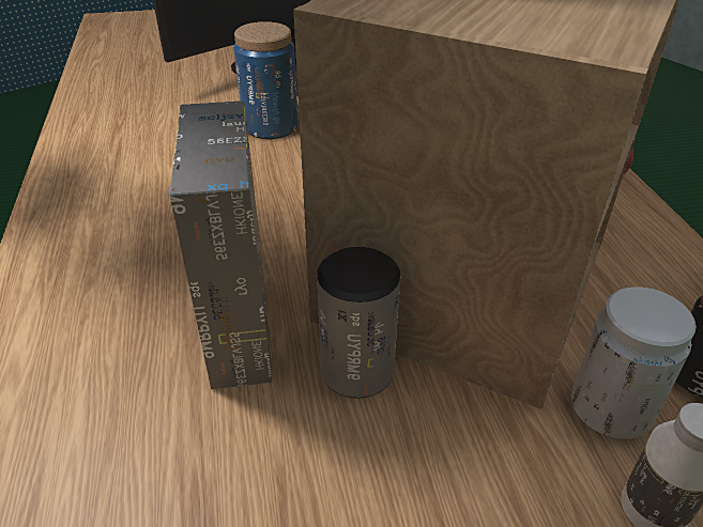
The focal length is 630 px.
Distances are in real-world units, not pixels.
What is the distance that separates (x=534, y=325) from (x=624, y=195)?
39.5 cm

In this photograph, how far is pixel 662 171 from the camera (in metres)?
2.541

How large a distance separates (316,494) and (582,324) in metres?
0.314

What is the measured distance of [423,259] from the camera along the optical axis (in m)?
0.511

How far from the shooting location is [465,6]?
1.460 feet

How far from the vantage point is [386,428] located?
1.737 ft

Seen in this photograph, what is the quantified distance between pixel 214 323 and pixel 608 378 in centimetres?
31.1

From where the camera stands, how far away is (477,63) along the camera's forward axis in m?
0.397

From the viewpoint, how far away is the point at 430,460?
50.6cm

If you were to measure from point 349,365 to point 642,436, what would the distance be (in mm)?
250

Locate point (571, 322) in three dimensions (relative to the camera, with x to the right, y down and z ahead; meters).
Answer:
(0.214, 0.057, 0.615)

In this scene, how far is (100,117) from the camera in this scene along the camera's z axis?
0.967m

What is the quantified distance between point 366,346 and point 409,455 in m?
0.094

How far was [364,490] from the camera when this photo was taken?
0.485 meters

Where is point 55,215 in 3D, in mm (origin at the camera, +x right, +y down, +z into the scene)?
(-356, -58, 766)

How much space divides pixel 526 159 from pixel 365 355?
0.202 m

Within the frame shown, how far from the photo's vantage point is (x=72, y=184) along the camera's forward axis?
2.690 ft

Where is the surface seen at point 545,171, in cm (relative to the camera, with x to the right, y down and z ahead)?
(12.8, -6.0, 41.7)
